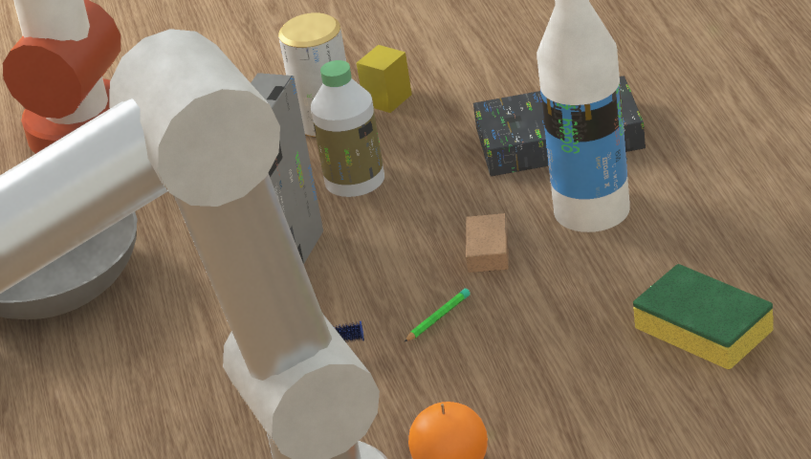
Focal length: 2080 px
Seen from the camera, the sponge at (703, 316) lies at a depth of 1.9 metres.
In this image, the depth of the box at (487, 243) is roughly 2.0 metres.
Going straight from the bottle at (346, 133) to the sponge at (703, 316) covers 0.4 metres.
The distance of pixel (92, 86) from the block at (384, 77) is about 0.3 metres.
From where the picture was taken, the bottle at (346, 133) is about 2.1 metres away.
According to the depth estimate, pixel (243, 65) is 2.4 metres from the camera.
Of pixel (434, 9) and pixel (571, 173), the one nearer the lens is pixel (571, 173).
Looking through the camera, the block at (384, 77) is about 2.2 metres away.
